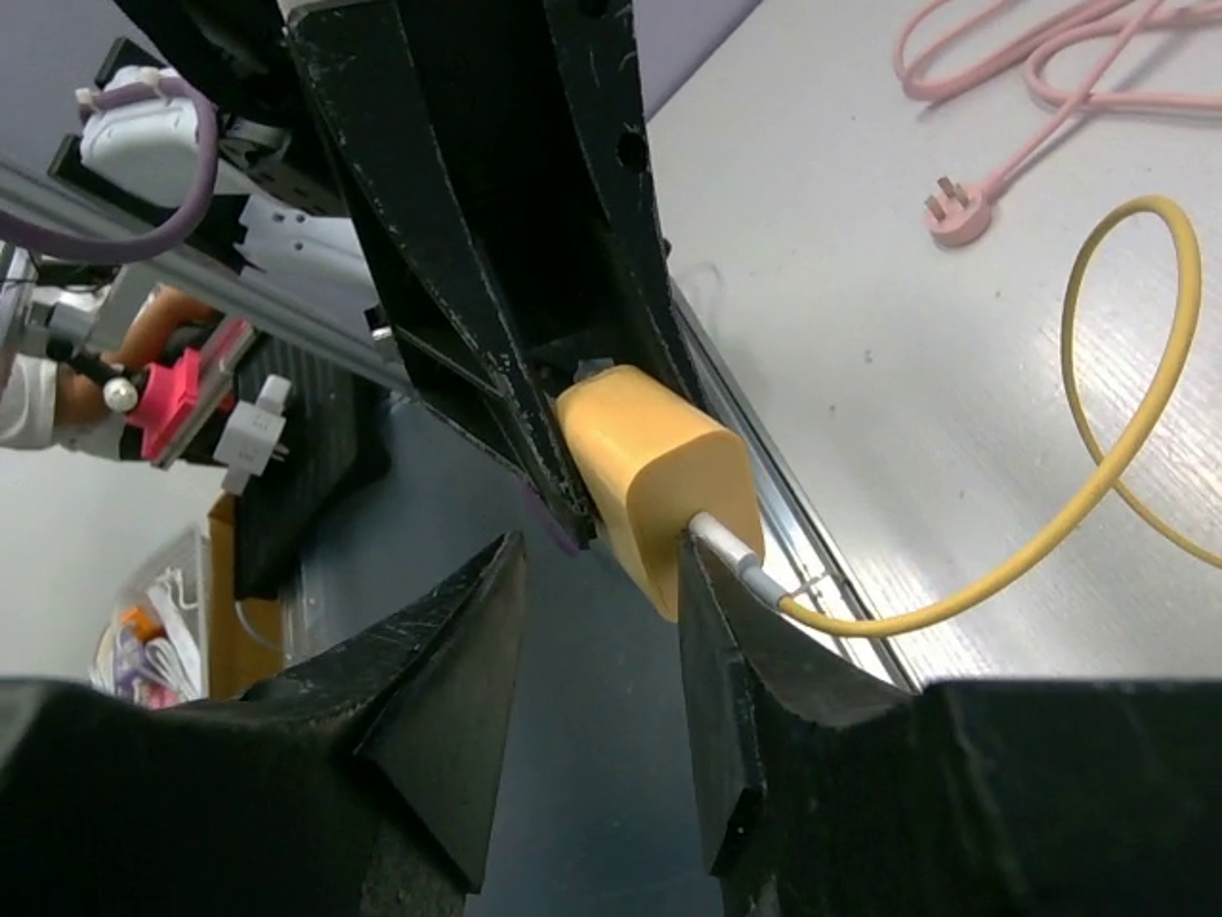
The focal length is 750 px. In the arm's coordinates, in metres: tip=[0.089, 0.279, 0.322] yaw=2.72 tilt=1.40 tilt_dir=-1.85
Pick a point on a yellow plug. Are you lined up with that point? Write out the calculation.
Yellow plug: at (659, 463)
Spot straight below the gripper: (625, 558)
Offset right in the picture ~ 0.018 m
Offset up in the picture ~ 0.010 m
Picture right, in the arm's axes = (cos(yaw), sin(yaw)) = (cos(2.72), sin(2.72)) = (-0.912, 0.409)
Picture up, in the arm's axes = (-sin(yaw), cos(yaw)) = (-0.409, -0.912)
Move = offset right * picture right + offset up * picture up = 0.018 * (-0.912, 0.409) + 0.010 * (-0.409, -0.912) = (-0.021, -0.002) m
Goal = tip + move = (0.089, 0.279) + (-0.021, -0.002) = (0.068, 0.277) m
Length of the move = sqrt((-0.021)**2 + (-0.002)**2) = 0.021 m
Lined up (within 0.02 m)? 0.021 >= 0.02, so no
